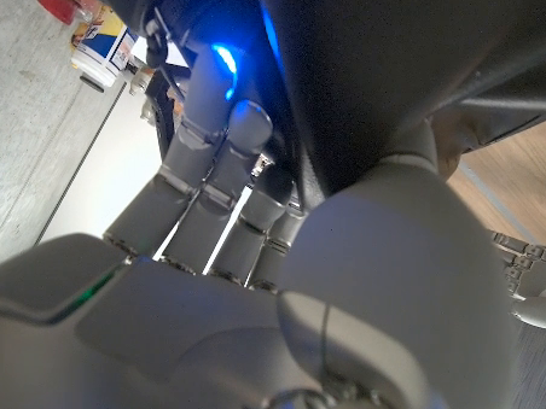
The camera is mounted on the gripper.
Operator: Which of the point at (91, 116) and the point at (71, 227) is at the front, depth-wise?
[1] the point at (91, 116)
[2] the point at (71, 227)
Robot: [1]
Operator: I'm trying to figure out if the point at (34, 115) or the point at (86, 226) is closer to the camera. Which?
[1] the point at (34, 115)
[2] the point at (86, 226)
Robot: [1]
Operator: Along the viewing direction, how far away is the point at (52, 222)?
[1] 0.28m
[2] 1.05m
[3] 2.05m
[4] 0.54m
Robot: [3]
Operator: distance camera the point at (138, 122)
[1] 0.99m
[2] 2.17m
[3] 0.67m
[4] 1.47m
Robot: [2]
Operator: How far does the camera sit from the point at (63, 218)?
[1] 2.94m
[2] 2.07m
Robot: [2]
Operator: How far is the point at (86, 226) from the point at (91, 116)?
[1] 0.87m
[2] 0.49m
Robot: [1]
